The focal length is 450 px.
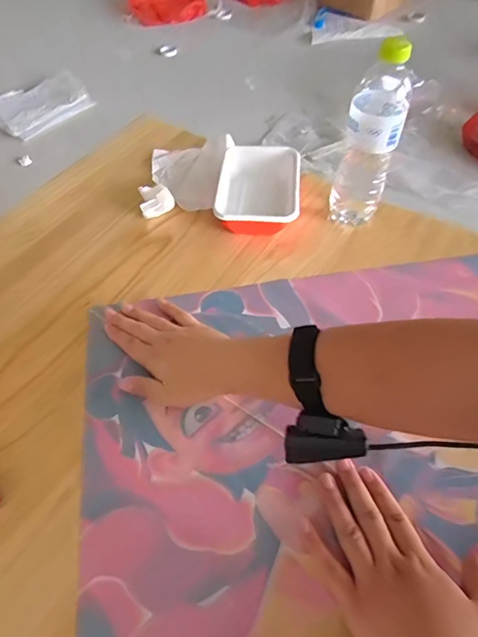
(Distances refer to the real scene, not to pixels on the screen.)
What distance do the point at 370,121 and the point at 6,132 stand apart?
181.8cm

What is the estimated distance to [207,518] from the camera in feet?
1.41

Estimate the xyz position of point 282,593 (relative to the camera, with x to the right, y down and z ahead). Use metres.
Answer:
(0.037, 0.237, 0.391)

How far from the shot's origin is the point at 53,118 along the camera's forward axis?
6.264 ft

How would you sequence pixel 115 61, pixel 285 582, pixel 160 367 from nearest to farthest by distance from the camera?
1. pixel 285 582
2. pixel 160 367
3. pixel 115 61

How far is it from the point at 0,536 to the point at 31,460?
0.07m

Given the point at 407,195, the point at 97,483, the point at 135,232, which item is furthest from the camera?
the point at 407,195

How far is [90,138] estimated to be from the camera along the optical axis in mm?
1951

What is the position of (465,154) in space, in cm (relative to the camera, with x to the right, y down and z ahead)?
(82.1, -59.7, 172.0)

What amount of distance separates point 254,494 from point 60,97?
2119 millimetres

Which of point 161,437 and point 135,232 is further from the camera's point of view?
point 135,232

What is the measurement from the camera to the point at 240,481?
17.79 inches

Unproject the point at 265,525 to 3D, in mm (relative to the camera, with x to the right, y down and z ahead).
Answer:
(24, 196, 427)

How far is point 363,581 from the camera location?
385 millimetres

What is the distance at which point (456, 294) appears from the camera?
0.63 metres

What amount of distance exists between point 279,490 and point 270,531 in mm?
39

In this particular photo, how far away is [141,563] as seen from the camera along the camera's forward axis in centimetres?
39.8

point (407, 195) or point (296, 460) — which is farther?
point (407, 195)

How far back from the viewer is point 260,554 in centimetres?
41.1

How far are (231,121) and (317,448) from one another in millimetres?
2241

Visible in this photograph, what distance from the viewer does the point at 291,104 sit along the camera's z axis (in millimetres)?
2021

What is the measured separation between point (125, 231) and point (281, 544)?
1.567 ft

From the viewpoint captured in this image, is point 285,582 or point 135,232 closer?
point 285,582
